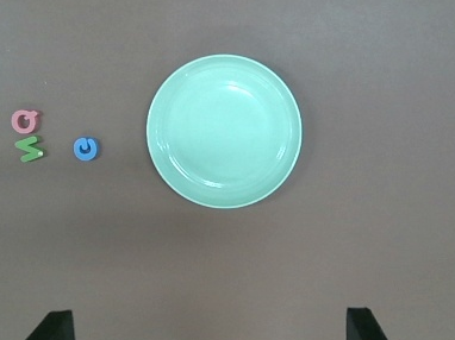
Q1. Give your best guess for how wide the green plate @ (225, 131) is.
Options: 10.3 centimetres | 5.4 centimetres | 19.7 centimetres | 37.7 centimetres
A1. 19.7 centimetres

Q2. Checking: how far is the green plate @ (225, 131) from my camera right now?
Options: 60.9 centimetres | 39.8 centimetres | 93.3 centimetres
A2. 60.9 centimetres

